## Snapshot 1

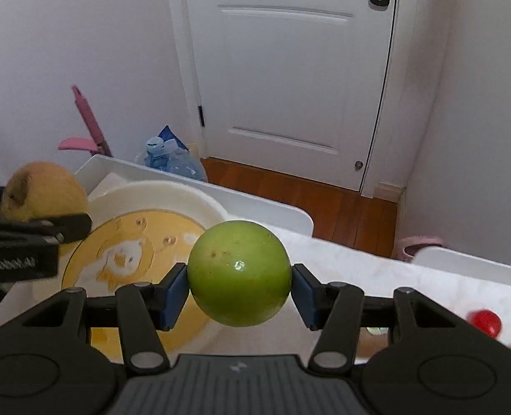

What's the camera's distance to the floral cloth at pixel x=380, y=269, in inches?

About 9.9 inches from the camera.

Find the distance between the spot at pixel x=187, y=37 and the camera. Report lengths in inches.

I'd say 40.3 inches.

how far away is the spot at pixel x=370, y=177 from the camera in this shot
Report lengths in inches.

Somewhere near 47.1 inches.

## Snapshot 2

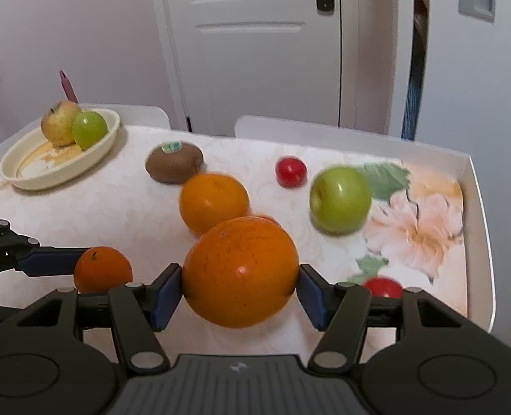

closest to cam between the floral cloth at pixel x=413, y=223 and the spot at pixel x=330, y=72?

Closer: the floral cloth at pixel x=413, y=223

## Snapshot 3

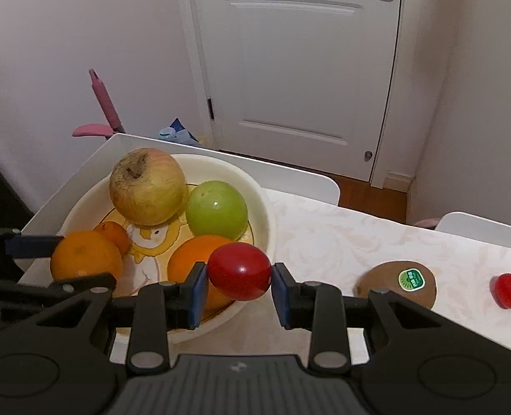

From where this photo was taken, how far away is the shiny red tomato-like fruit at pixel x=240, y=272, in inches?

I'd estimate 5.0 inches.

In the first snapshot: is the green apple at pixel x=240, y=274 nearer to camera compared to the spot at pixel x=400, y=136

yep

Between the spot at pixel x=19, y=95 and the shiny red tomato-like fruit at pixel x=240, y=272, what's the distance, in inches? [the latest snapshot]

It comes to 29.6 inches.

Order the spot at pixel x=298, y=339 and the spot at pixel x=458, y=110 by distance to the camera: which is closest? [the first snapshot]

the spot at pixel x=298, y=339

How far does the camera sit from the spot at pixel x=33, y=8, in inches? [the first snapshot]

19.2 inches, roughly.

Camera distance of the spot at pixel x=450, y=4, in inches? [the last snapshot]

Maybe 24.4 inches.

